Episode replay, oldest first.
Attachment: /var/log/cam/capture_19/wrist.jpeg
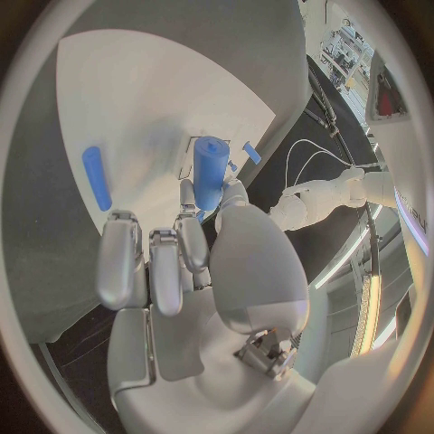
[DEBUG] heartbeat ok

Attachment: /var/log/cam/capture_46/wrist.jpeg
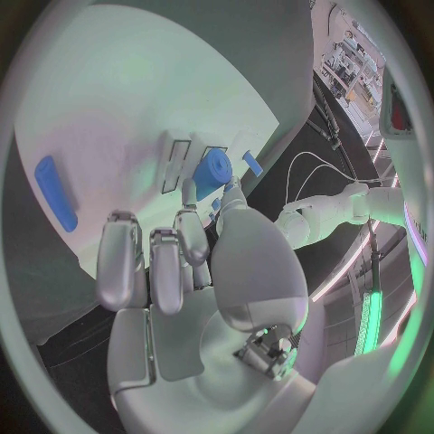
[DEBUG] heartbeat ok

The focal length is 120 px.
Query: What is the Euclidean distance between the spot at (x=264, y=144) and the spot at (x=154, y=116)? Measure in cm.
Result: 28.4 cm
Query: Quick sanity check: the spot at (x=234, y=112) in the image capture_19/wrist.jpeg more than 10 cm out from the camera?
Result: yes
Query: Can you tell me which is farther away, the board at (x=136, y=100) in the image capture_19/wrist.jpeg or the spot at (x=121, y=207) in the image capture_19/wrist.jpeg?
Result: the spot at (x=121, y=207) in the image capture_19/wrist.jpeg
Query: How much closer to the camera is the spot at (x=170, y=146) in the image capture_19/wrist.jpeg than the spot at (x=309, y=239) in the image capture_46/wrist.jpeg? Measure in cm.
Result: 15.5 cm
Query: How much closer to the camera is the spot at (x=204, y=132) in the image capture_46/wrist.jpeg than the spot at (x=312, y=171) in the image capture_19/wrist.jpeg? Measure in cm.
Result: 41.6 cm
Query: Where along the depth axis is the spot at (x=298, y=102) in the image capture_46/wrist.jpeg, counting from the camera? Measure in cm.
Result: 22.3 cm
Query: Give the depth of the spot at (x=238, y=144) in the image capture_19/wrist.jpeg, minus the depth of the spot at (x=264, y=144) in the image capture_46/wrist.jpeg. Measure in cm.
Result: -4.6 cm
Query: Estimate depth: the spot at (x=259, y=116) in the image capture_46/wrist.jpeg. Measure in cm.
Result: 16.6 cm
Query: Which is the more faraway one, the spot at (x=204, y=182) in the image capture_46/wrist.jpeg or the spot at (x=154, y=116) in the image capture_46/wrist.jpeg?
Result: the spot at (x=204, y=182) in the image capture_46/wrist.jpeg
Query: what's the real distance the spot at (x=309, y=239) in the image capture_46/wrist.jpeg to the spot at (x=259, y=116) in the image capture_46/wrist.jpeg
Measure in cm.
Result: 29.1 cm
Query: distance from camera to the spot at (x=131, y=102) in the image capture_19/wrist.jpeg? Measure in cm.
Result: 6.3 cm
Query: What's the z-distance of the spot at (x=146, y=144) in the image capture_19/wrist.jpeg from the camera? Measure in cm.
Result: 9.8 cm
